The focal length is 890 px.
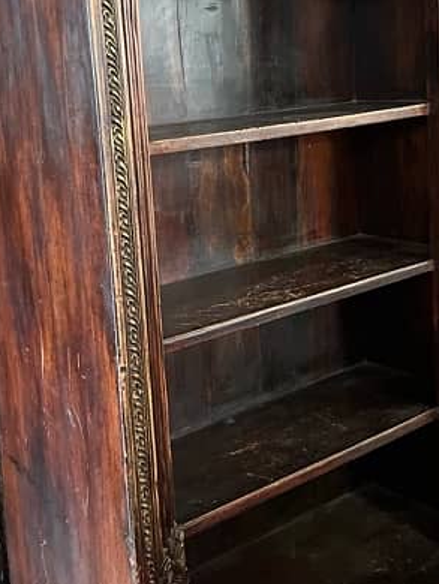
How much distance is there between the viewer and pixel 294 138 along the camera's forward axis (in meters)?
2.18

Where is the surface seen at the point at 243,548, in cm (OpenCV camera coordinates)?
(6, 65, 236)

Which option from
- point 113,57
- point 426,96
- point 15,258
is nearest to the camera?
point 113,57

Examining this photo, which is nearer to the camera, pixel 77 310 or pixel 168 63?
pixel 77 310

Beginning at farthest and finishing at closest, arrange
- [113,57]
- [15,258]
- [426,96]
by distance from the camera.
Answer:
[426,96], [15,258], [113,57]

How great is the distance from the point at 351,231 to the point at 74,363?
101 centimetres

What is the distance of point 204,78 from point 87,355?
79 cm

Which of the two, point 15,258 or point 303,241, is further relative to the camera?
point 303,241

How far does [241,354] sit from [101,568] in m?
0.73

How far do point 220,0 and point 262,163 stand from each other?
403 mm

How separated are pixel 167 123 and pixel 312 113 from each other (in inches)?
13.0

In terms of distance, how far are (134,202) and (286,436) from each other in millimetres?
827

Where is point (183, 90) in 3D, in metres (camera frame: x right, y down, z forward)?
(-0.08, -0.45, 1.96)

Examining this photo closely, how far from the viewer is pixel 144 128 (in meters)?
1.40

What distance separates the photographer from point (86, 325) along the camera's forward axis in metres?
1.48

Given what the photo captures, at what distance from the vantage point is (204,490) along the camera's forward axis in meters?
1.80

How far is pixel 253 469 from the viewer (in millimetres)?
1871

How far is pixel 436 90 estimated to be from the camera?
6.35ft

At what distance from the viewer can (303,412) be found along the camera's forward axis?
2.15 metres

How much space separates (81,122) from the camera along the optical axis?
137 centimetres

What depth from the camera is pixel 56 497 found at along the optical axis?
5.60 feet

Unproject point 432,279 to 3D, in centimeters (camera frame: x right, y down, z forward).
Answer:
(50, -3, 210)

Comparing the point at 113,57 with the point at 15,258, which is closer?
the point at 113,57
